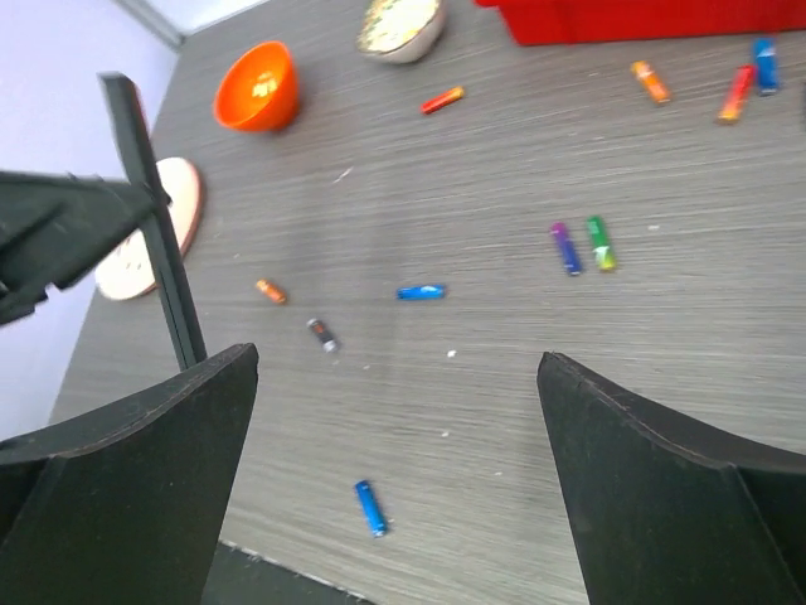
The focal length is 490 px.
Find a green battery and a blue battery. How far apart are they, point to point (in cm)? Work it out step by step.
Green battery: at (602, 251), depth ≈ 34.6 cm
Blue battery: at (373, 513), depth ≈ 37.1 cm
Offset in the image plane ≈ 25.4 cm
Depth offset = 37.1 − 34.6 = 2.5 cm
Straight-line distance = √(offset in the image plane² + depth offset²) = √(25.4² + 2.5²) = 25.5 cm
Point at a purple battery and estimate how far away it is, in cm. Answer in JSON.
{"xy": [569, 255], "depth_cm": 35.8}
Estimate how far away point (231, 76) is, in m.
0.597
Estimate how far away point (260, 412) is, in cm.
47.0
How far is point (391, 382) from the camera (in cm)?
40.9
